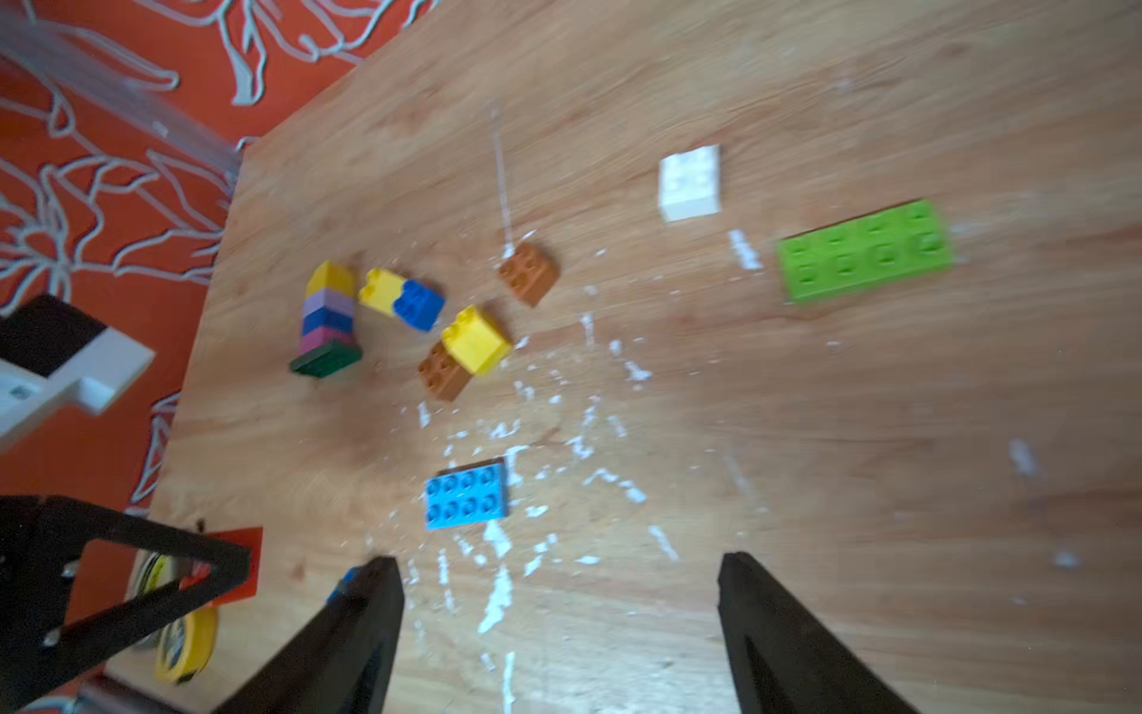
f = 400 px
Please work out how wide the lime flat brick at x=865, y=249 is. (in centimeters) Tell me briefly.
3.4 cm
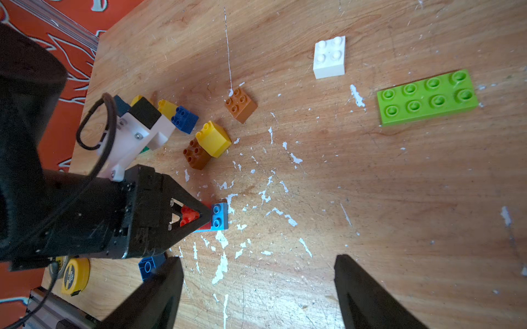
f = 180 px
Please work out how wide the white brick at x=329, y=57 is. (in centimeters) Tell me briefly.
3.2 cm
